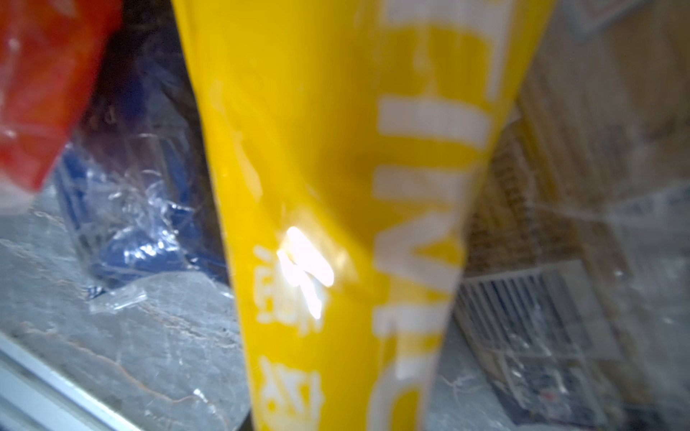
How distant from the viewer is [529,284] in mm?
67

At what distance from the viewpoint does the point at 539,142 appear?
5.6 cm

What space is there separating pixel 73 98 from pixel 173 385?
0.431 feet

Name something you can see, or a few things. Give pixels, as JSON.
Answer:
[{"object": "yellow pack", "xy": [336, 149]}]

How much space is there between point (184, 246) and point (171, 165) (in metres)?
0.023

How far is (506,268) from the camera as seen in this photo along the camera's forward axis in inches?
2.70

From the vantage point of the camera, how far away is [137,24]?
0.069 metres

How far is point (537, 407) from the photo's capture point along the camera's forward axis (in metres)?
0.081

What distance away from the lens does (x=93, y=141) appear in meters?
0.070

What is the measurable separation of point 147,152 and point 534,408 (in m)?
0.146

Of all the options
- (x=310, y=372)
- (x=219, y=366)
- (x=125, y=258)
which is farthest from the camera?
(x=219, y=366)

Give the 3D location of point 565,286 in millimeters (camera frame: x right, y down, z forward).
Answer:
(61, 17, 63)

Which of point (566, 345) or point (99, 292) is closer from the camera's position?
point (566, 345)

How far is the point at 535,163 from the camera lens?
0.058 metres

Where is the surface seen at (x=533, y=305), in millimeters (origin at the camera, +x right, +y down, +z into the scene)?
(58, 24, 68)

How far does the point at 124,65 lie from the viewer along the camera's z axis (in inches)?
2.71

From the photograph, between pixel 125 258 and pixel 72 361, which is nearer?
pixel 125 258

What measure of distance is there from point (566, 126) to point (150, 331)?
178 mm
